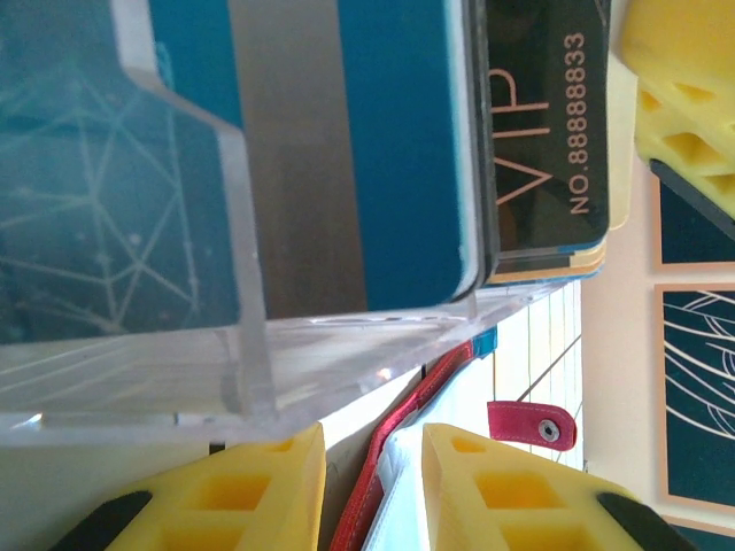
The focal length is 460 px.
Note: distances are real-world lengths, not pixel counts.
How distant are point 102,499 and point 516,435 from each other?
190 mm

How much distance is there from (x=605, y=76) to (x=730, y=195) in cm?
4.8

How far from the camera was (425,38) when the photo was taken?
5.0cm

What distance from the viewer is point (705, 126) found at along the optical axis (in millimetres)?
80

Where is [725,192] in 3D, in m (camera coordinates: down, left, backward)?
(-0.018, -0.077, -0.096)

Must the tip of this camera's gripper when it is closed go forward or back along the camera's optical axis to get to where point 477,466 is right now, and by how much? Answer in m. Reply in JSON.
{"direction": "back", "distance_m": 0.023}

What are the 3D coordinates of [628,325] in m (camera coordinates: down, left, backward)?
(0.073, -0.409, -0.700)

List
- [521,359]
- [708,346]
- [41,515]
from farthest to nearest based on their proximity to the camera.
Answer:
[708,346], [521,359], [41,515]

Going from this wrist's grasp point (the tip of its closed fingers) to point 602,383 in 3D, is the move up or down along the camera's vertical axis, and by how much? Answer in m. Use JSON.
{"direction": "down", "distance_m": 0.133}

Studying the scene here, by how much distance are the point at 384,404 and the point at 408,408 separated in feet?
0.04

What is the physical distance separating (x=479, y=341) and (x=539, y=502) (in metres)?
0.17

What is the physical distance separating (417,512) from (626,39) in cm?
14.0

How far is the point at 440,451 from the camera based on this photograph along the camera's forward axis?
0.08 metres

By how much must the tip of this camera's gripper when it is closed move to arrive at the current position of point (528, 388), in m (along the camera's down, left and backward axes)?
(0.050, -0.123, -0.250)

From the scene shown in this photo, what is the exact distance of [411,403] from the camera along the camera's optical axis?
15.5 centimetres

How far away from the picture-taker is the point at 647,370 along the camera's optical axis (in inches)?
27.14

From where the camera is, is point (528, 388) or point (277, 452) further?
point (528, 388)

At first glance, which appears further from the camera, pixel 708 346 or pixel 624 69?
pixel 708 346

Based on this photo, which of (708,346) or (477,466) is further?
(708,346)

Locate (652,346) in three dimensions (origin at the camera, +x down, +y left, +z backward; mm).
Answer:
(103, -439, -687)

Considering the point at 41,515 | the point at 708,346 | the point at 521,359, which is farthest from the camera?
the point at 708,346

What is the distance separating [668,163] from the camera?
0.10 metres

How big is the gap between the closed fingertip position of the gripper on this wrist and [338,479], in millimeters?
36

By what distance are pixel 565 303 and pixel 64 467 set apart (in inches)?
21.94

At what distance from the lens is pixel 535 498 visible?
0.07 m

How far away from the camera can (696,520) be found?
0.66 meters

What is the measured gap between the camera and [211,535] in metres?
0.06
